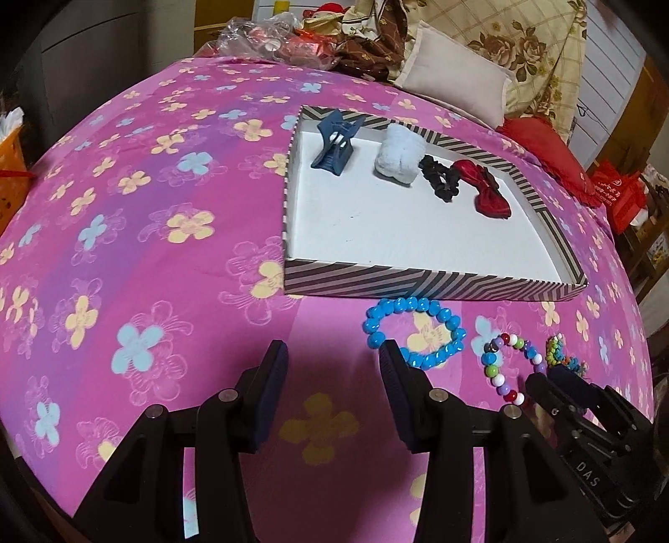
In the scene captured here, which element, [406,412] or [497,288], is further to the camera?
[497,288]

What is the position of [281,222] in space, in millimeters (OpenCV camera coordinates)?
(-41, -45, 190)

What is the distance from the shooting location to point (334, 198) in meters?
0.21

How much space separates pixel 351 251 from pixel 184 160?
0.664ft

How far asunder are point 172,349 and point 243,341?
45 mm

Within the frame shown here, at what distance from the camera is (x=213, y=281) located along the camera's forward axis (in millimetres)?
153

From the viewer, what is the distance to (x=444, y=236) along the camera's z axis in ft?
0.71

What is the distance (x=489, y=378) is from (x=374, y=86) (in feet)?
2.04

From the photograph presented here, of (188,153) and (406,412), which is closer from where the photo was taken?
(406,412)

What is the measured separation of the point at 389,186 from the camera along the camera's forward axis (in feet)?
0.78

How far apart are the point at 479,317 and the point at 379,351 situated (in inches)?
4.27

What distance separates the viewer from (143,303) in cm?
13.4

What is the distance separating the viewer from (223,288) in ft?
0.50

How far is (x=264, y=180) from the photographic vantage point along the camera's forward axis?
0.699 ft

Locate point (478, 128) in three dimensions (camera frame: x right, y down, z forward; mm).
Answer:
(336, -358, 458)

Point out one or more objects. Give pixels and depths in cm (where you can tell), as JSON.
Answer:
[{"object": "multicolour bead bracelet", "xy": [491, 370]}, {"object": "pale fluffy scrunchie", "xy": [399, 153], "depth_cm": 21.8}, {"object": "black scrunchie", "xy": [439, 178], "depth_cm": 24.9}, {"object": "striped shallow box", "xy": [418, 287], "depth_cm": 15.3}, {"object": "blue bead bracelet", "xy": [450, 320]}, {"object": "red bow", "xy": [485, 188], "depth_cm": 26.0}]

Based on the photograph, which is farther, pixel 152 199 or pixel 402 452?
pixel 152 199

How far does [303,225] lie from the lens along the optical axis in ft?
0.62
